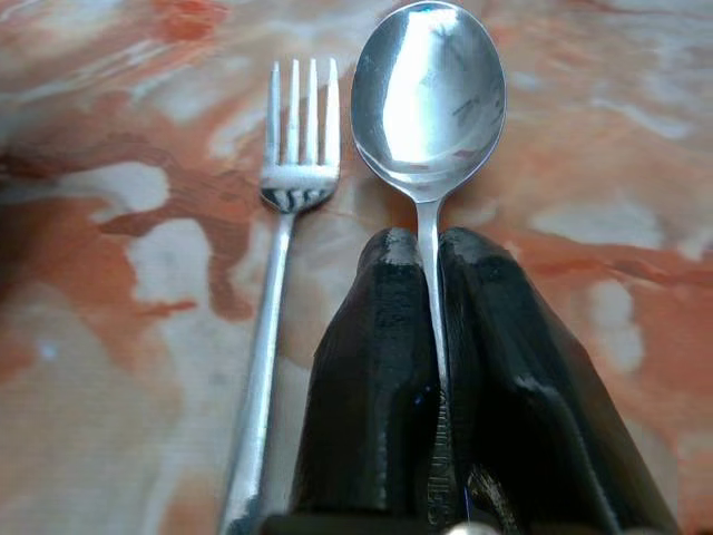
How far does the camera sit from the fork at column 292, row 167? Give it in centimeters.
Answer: 13.7 cm.
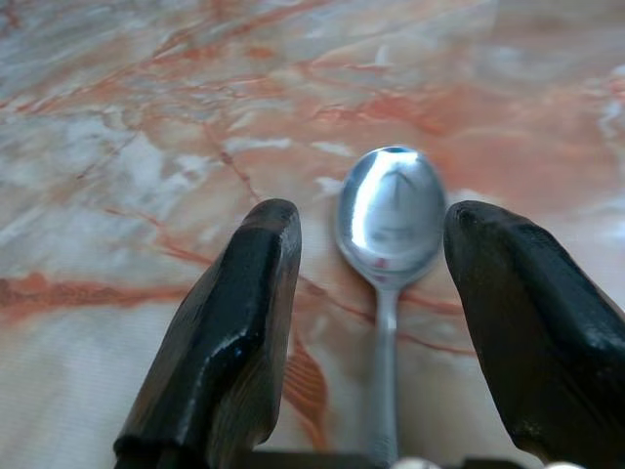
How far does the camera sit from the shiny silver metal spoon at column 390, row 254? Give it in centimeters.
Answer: 13.0 cm.
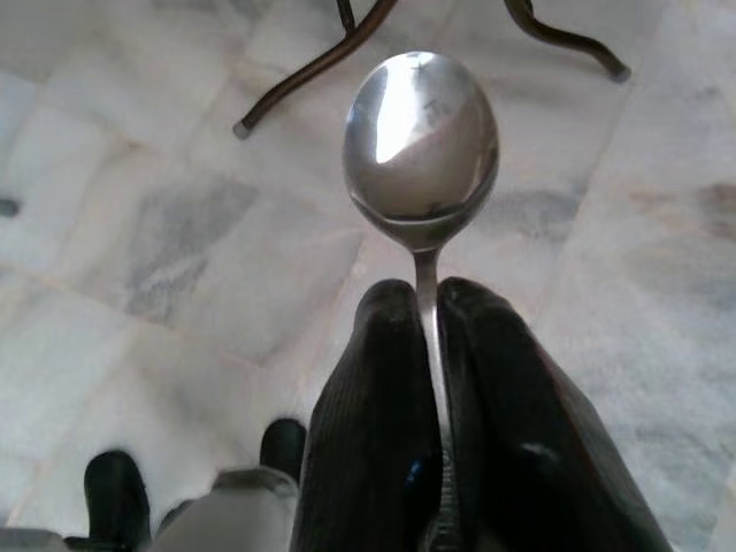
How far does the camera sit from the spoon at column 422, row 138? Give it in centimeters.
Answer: 10.9 cm.
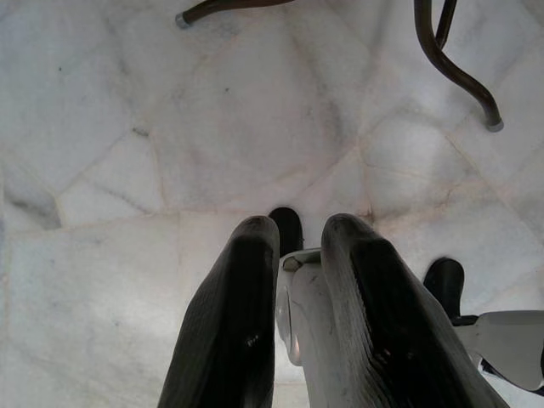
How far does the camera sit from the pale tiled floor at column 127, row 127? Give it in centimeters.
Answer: 65.3 cm.
